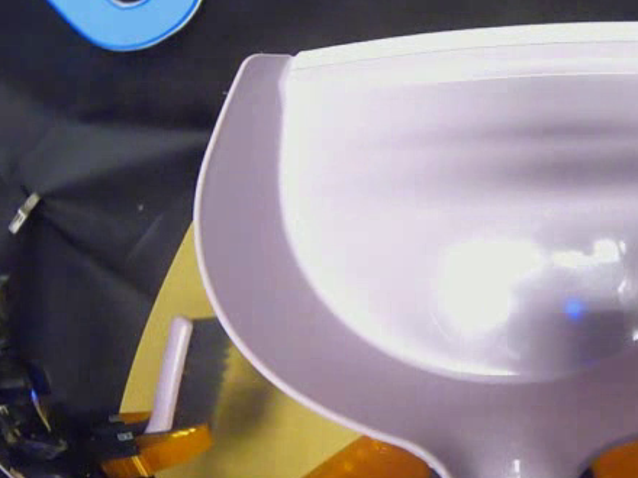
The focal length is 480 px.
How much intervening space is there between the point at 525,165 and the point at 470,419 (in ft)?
0.30

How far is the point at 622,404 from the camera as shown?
9.6cm

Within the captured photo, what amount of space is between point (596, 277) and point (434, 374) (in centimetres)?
6.4

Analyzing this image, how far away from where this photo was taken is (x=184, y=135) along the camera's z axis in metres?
0.80

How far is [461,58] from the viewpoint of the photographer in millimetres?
141

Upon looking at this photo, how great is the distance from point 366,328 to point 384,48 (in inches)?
4.42

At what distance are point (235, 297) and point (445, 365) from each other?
0.232ft

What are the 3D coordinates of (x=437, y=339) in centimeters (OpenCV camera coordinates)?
(3.7, 3.8, 14.6)

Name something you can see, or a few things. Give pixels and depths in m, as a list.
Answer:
- dustpan (514, 202): 0.139 m

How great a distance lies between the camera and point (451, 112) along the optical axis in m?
0.14

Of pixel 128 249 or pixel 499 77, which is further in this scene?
pixel 128 249

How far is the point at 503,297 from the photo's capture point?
0.453ft

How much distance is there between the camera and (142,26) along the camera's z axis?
0.59 metres

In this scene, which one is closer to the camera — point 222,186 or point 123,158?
point 222,186

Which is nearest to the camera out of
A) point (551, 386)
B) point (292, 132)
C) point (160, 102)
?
point (551, 386)

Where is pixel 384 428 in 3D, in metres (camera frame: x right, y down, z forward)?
(0.013, 0.056, 0.112)

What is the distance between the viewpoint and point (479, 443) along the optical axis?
0.10 m

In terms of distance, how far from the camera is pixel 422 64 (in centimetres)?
14.8
